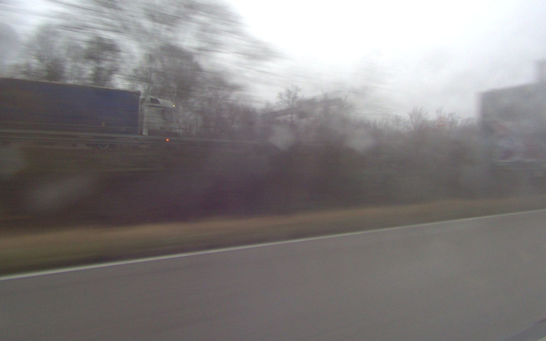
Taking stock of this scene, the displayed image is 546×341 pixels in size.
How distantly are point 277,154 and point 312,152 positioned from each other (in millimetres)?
1685

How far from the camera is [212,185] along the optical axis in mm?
10838

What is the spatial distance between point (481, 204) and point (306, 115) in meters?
6.54

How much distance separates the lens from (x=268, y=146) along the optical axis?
12.7m

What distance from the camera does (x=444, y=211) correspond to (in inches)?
389

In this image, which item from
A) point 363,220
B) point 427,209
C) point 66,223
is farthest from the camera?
point 427,209

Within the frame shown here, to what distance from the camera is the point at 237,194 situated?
38.6ft

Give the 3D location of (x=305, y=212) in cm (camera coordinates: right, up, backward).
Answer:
(91, -117, -1026)

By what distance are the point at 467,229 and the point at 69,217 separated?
9479mm

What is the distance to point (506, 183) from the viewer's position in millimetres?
21247

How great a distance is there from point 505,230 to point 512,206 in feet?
14.9

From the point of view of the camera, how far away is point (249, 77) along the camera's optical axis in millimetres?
14493

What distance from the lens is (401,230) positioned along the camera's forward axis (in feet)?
24.4

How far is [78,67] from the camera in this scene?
10441mm

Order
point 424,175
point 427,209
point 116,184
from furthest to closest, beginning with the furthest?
point 424,175 → point 116,184 → point 427,209

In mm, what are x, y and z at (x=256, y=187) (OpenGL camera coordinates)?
(-634, -603, -13016)

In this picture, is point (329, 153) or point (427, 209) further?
point (329, 153)

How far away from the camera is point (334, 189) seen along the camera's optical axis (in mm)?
13610

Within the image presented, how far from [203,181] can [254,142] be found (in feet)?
8.11

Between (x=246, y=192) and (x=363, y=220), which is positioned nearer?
(x=363, y=220)

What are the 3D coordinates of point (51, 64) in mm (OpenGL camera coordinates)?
(-6515, 2976, -9894)

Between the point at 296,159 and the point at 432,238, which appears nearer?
the point at 432,238

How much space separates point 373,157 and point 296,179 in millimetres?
5528
